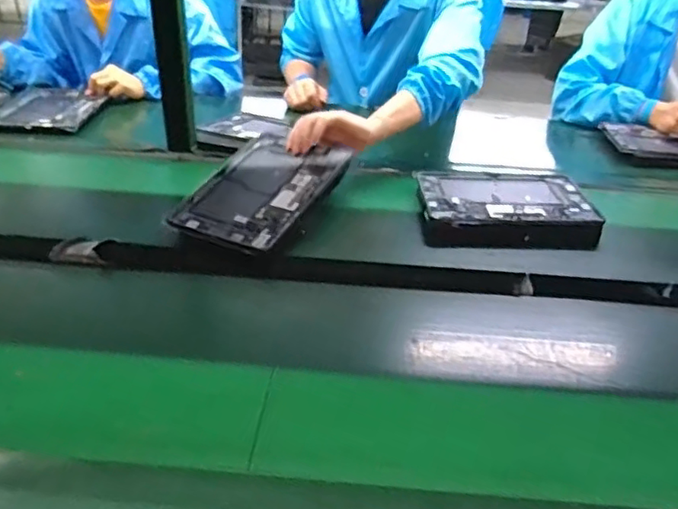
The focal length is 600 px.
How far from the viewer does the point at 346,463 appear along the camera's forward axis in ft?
1.74

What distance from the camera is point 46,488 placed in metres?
0.48

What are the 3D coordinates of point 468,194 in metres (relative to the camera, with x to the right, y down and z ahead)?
(0.200, -0.092, 0.922)

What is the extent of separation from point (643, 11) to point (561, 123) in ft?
0.89

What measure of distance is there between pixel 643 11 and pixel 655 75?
13.6 cm

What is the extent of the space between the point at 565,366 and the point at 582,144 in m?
0.78

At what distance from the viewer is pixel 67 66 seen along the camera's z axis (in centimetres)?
146.0

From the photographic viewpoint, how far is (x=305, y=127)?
0.92 metres

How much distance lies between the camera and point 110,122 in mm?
1239

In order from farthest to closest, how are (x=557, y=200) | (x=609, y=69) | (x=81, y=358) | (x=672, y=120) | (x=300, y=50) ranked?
1. (x=300, y=50)
2. (x=609, y=69)
3. (x=672, y=120)
4. (x=557, y=200)
5. (x=81, y=358)

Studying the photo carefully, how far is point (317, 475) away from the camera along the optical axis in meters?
0.52

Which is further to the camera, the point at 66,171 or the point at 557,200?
the point at 66,171

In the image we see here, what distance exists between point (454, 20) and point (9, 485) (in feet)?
3.37

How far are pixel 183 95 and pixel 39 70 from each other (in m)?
0.60

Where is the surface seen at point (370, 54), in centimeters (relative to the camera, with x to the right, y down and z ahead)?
(6.9, -43.4, 130.5)

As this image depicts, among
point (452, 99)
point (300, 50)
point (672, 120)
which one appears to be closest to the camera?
point (452, 99)

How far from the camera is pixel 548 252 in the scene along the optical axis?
0.83 meters

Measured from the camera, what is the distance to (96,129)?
3.913 feet

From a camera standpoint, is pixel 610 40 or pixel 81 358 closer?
pixel 81 358

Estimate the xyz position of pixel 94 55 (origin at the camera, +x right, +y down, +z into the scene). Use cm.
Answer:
(-59.0, -48.1, 146.3)

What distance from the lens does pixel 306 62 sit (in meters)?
1.43

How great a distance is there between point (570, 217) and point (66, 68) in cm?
122.4
